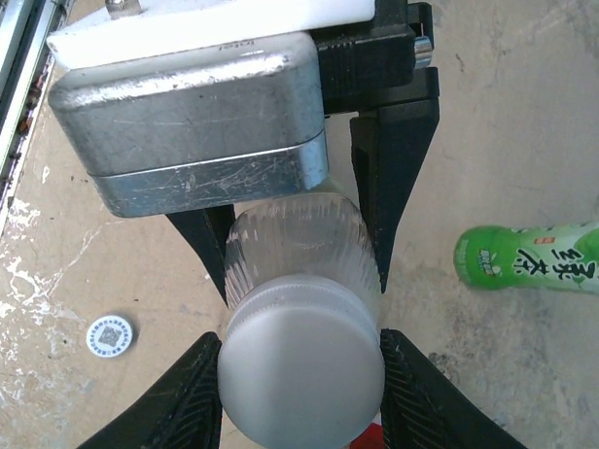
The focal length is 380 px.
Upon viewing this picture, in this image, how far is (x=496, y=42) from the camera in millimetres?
459

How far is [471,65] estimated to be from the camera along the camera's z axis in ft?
1.440

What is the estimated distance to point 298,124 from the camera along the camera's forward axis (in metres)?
0.058

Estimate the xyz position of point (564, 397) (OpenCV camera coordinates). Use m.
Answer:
(0.328, 0.215, 0.471)

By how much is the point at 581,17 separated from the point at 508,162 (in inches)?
10.98

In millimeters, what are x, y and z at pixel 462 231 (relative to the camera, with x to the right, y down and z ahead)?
(178, 8, 418)

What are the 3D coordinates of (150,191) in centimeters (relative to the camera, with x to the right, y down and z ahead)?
(-2.5, -0.5, 6.3)

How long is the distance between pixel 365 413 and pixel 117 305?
0.789 ft

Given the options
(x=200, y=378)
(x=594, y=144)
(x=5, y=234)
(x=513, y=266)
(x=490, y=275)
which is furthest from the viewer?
(x=594, y=144)

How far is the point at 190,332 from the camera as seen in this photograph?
294 mm

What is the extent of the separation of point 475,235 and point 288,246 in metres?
0.335

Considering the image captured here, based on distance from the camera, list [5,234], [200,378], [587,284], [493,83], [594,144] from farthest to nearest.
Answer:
[594,144] > [493,83] > [587,284] > [5,234] > [200,378]

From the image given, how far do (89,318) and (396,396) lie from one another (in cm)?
26.3

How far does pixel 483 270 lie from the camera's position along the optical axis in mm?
374

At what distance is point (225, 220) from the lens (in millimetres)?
147

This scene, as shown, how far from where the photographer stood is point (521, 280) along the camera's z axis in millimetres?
347

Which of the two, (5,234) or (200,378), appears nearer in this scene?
(200,378)

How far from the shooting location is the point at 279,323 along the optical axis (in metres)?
0.080

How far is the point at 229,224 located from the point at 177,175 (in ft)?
0.297

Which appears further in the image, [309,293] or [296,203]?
[296,203]

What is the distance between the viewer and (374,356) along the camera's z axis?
79 millimetres

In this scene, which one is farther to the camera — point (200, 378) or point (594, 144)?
point (594, 144)

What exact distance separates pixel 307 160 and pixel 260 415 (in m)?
0.057
